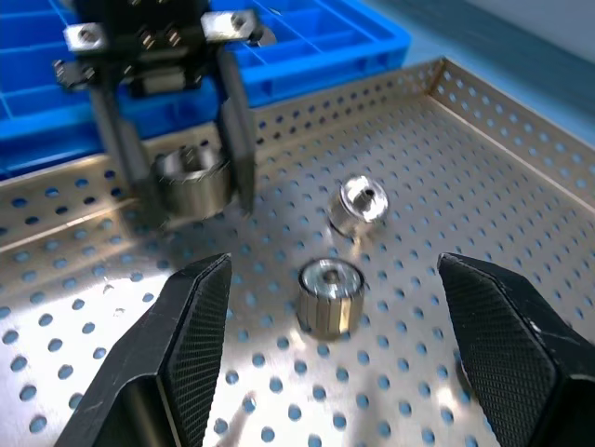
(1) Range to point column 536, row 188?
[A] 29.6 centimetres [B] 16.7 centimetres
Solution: A
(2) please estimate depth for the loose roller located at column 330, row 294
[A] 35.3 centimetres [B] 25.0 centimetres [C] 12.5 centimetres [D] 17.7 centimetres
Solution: D
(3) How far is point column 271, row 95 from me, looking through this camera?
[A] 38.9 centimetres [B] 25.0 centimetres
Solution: B
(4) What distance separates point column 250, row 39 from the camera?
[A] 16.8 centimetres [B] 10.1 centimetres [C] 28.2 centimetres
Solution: A
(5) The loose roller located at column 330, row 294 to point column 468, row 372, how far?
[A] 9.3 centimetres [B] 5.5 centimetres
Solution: A
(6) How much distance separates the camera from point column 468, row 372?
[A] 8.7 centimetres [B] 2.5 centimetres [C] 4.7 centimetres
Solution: A
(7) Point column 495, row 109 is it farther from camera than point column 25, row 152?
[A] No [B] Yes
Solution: B
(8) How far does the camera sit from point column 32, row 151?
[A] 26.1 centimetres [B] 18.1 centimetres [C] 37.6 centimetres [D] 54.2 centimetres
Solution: B
